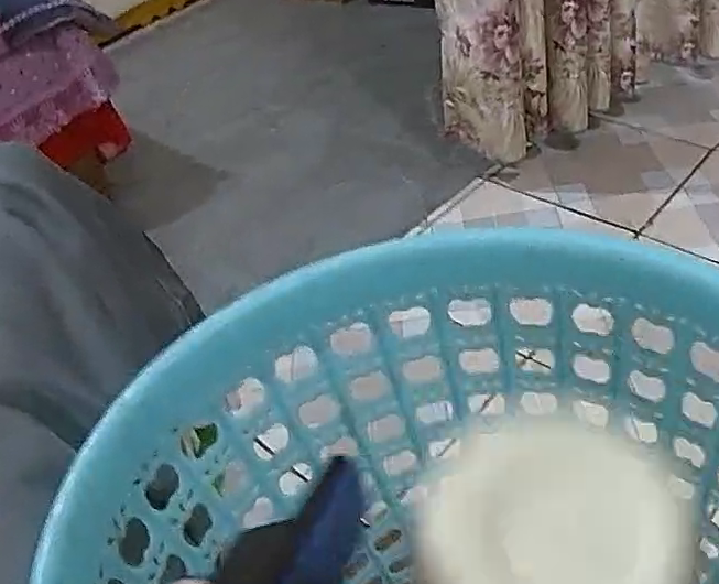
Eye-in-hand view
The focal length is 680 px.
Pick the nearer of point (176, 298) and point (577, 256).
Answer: point (577, 256)
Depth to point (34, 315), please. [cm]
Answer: 31.8 cm
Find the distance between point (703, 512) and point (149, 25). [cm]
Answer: 288.3 cm
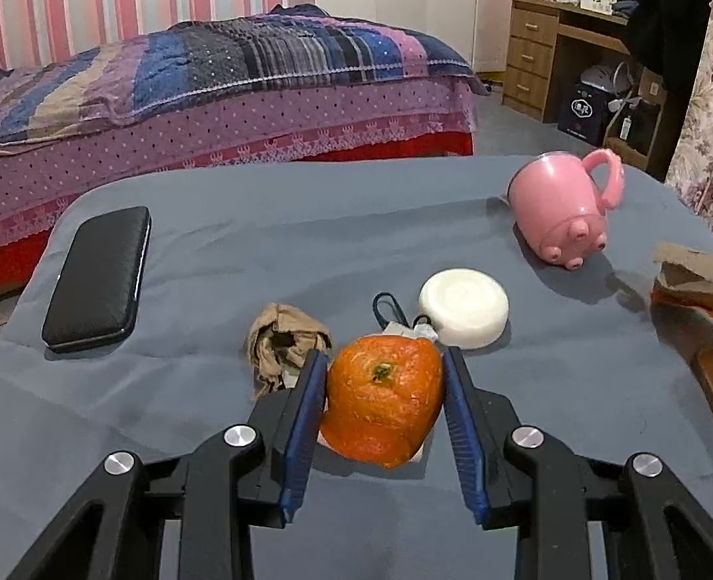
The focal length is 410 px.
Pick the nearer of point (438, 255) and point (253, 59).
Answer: point (438, 255)
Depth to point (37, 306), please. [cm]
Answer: 27.1 cm
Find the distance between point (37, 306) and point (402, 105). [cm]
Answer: 110.6 cm
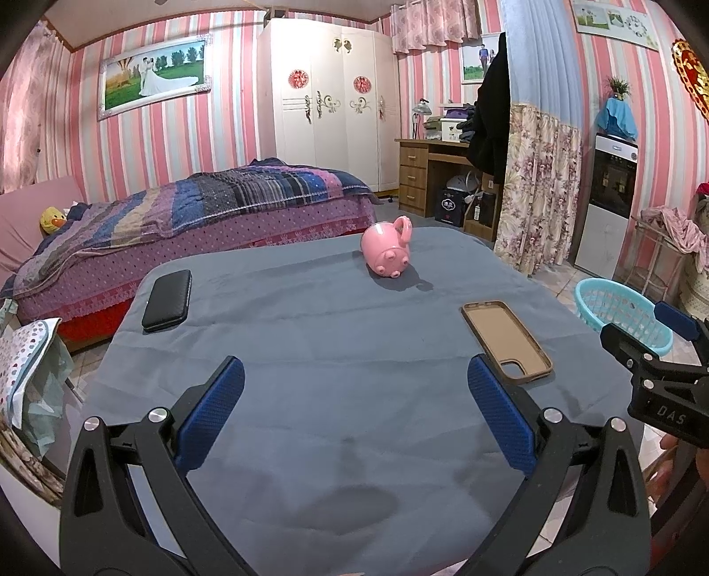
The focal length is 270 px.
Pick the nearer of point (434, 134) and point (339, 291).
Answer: point (339, 291)
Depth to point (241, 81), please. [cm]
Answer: 226.5 cm
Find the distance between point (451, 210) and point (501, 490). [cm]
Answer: 239.0 cm
